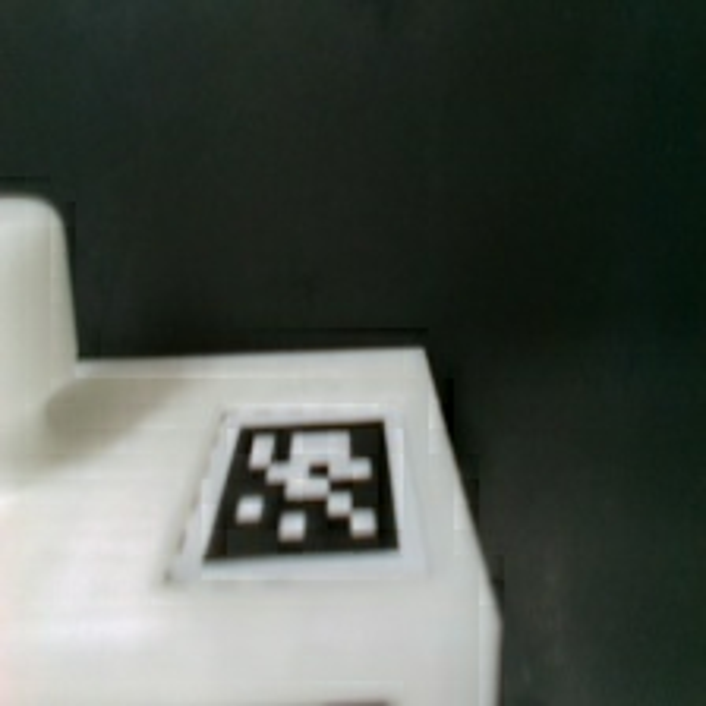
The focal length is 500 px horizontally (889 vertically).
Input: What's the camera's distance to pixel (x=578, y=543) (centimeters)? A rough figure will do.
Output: 9 centimeters
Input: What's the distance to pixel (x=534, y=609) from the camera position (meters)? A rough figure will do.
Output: 0.10 meters
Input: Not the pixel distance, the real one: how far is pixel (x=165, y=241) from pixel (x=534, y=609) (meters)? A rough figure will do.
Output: 0.08 meters
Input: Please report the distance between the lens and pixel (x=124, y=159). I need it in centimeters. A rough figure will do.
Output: 8 centimeters
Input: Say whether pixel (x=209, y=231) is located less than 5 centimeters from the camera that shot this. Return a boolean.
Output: false
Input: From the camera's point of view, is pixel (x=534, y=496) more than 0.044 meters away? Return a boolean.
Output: true
